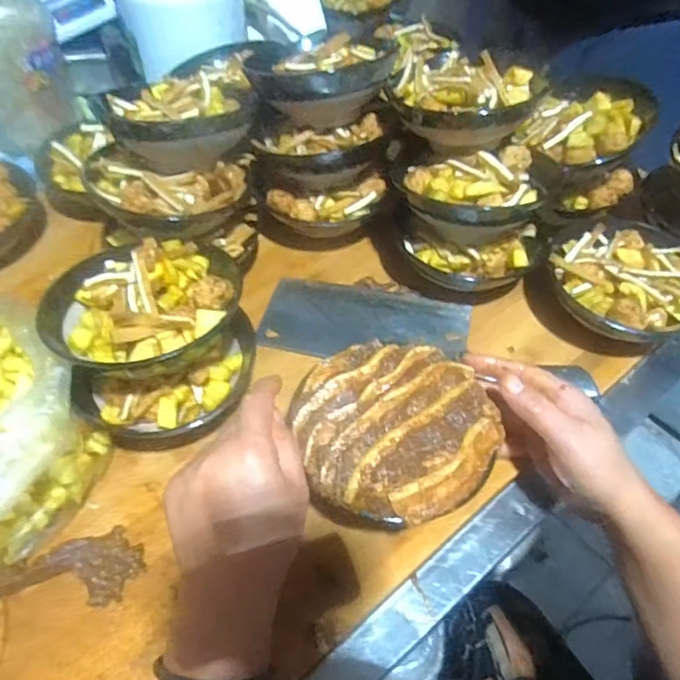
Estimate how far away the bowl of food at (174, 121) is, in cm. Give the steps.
Endpoints: (113, 137), (252, 103)
Physical size ≈ 11.6 cm
Size in the image = √((252 - 113)² + (137 - 103)²) = 143 px
Focal length ≈ 580 px
Depth = focal length × physical size / size in the image = 580 × 11.6 / 143 = 47.0 cm
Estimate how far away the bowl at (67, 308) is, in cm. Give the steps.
Endpoints: (36, 311), (235, 311)
Physical size ≈ 13.7 cm
Size in the image = 235 - 36 = 199 px
Depth = focal length × physical size / size in the image = 580 × 13.7 / 199 = 39.9 cm
